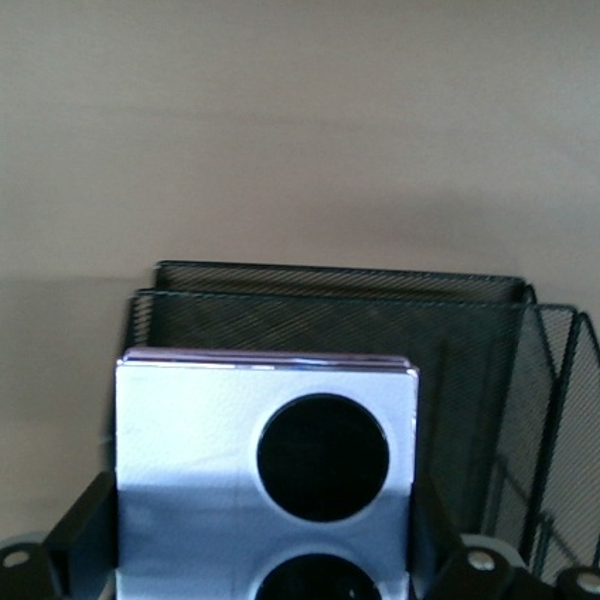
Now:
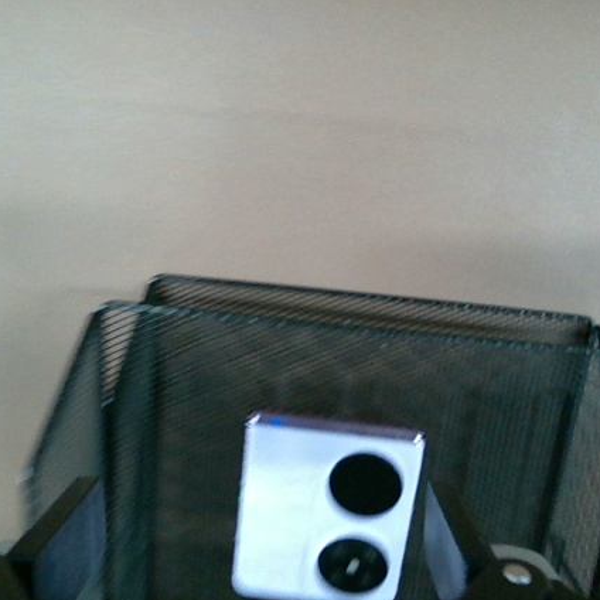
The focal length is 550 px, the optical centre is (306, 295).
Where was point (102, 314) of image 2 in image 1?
[136, 301]
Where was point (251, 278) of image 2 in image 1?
[244, 260]
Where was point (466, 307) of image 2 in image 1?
[427, 275]
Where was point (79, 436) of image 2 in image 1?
hidden
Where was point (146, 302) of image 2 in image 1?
[159, 287]
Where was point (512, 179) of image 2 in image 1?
[461, 167]
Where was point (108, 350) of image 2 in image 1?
[137, 333]
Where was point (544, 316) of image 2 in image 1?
[488, 279]
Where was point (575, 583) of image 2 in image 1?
[518, 489]
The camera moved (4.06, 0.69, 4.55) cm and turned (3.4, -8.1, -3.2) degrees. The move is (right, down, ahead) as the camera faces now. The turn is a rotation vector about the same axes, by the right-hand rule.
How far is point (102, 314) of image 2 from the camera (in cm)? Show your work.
In image 1: (136, 301)
Lens distortion: small
With the camera's turn undone = (136, 301) rotated by (-3.4, 8.1, 3.2) degrees = (217, 326)
Parallax in x = 217 - 102 = 115 px
Pixels from centre = 217 - 306 = -89 px
Depth = (focal length · move right - pixels from centre · move ahead) / parallax = (550 · 4.06 - (-89) · 4.55) / 115 = (2233 - (-404.95)) / 115 = 2637.95 / 115 = 22.9 cm
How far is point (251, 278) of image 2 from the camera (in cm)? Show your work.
In image 1: (244, 260)
Lens distortion: small
With the camera's turn undone = (244, 260) rotated by (-3.4, 8.1, 3.2) degrees = (323, 292)
Parallax in x = 323 - 251 = 72 px
Pixels from centre = 323 - 306 = 17 px
Depth = (focal length · move right - pixels from centre · move ahead) / parallax = (550 · 4.06 - 17 · 4.55) / 72 = (2233 - 77.35) / 72 = 2155.65 / 72 = 29.9 cm
